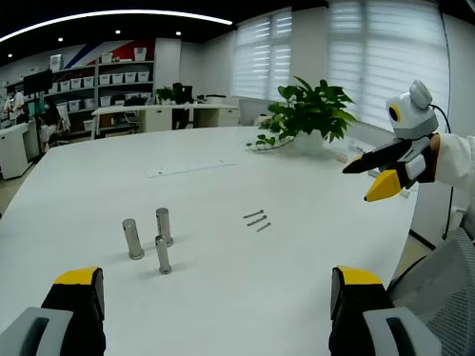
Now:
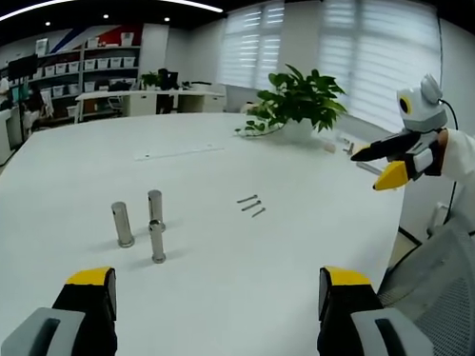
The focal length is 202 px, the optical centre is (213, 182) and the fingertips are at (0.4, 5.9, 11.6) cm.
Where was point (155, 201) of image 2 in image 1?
[162, 218]
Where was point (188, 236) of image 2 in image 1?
[196, 249]
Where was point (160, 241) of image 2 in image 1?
[166, 255]
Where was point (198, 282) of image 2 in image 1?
[202, 293]
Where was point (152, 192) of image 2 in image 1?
[160, 210]
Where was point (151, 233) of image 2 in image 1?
[157, 247]
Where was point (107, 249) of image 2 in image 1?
[118, 260]
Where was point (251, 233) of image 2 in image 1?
[256, 248]
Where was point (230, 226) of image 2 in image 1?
[236, 240]
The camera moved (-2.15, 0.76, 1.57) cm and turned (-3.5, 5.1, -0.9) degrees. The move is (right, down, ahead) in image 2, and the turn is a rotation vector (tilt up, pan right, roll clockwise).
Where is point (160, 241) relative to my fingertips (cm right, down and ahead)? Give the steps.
Match in image 1: (166, 255)
Lens distortion: too large to triangulate
Depth: about 22.6 cm
Right of the camera: about -6.3 cm
Down from the camera: about 7.0 cm
Offset = (right, down, depth) - fingertips = (-6.3, 7.0, 22.6) - (0.4, 5.9, 11.6) = (-6.7, 1.1, 11.0) cm
Between the fingers? no
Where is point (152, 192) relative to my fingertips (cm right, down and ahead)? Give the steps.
Match in image 1: (160, 210)
Lens distortion: small
Corrected for the turn = (160, 210) rotated by (3.5, -5.1, 0.9) degrees = (140, 197)
Shift in x = 140 - 152 = -12 px
Pixels from centre = 140 - 213 = -73 px
Depth = (focal length * move right - pixels from centre * move ahead) / shift = (202 * (-2.15) - (-73) * 1.57) / (-12) = (-434.3 - (-114.61)) / (-12) = -319.69 / (-12) = 26.6 cm
Right of the camera: about -8.3 cm
Down from the camera: about 1.4 cm
Offset = (right, down, depth) - fingertips = (-8.3, 1.4, 26.6) - (0.4, 5.9, 11.6) = (-8.7, -4.5, 15.0) cm
Between the fingers? no
